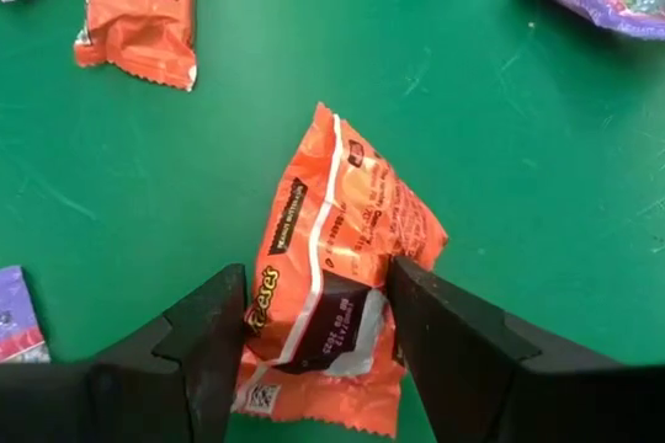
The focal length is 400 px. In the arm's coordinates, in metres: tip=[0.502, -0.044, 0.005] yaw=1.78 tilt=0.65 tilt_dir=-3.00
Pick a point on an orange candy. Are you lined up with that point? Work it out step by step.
Orange candy: at (341, 263)
Going straight down, the gripper lands at: (318, 289)
Offset right in the image ~ 0.004 m
Offset up in the image ~ 0.004 m
Image right, in the arm's axes = (cos(yaw), sin(yaw)) = (cos(1.78), sin(1.78)) = (-0.208, 0.978)
Image up, in the arm's axes = (-sin(yaw), cos(yaw)) = (-0.978, -0.208)
Move = offset right * image right + offset up * image up = 0.004 * (-0.208, 0.978) + 0.004 * (-0.978, -0.208) = (-0.005, 0.003) m
Target = tip + move = (0.502, -0.044) + (-0.005, 0.003) = (0.497, -0.041) m
Distance to move = sqrt((-0.005)**2 + 0.003**2) = 0.006 m
Lined up (within 0.02 m)? 0.006 < 0.02, so yes
